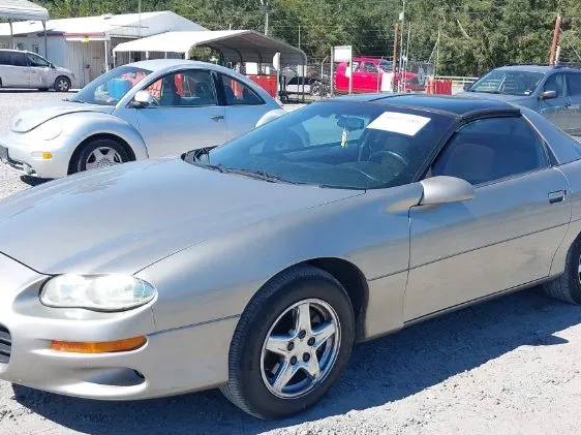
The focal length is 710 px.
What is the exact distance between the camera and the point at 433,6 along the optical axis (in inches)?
2197

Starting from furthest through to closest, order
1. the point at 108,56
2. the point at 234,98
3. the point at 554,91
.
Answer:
the point at 108,56
the point at 554,91
the point at 234,98

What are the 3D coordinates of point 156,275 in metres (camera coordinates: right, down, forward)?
(-0.55, 0.24, 2.90)

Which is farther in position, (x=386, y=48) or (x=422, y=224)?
(x=386, y=48)

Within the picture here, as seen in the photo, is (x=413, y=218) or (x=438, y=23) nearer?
(x=413, y=218)

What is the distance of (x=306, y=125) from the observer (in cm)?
457

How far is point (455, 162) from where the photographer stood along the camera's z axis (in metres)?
4.09

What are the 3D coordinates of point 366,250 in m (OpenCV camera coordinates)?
(0.37, 0.16, 3.44)

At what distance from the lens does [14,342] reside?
288 cm

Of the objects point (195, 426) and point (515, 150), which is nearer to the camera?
point (195, 426)

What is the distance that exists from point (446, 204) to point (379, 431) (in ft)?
4.20

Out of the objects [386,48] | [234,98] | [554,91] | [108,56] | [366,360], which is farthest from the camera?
[386,48]

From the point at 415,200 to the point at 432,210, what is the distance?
15 cm

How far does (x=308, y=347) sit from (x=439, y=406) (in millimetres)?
769

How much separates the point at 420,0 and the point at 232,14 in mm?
14827

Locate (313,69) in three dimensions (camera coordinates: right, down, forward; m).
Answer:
(1.18, -7.46, 36.26)

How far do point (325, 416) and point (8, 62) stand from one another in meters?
28.4

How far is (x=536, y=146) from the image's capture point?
15.3ft

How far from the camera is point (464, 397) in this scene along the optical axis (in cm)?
363

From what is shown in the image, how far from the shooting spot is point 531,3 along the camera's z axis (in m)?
51.9

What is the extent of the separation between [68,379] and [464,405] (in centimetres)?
192

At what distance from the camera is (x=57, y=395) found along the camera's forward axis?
3478 millimetres

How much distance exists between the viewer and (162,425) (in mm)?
3260
